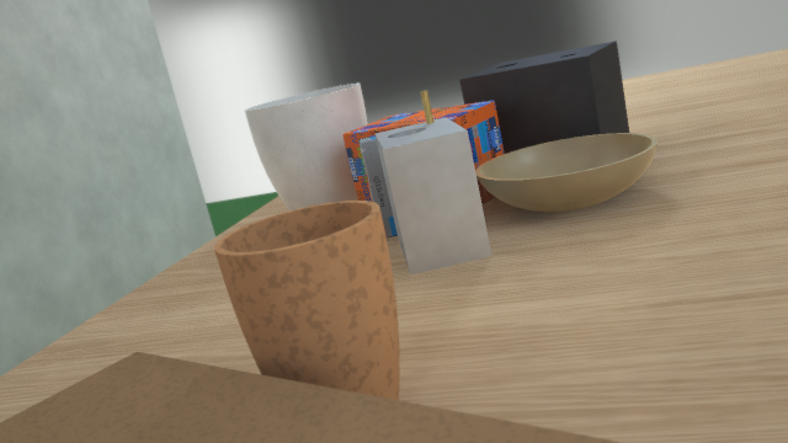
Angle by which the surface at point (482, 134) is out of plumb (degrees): 0
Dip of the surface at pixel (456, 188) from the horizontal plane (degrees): 90
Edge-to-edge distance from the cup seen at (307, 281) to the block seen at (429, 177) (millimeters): 108
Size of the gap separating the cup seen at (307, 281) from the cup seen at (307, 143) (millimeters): 268
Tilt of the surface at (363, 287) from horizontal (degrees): 87
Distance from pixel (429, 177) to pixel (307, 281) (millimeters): 167
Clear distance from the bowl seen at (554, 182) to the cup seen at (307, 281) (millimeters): 169
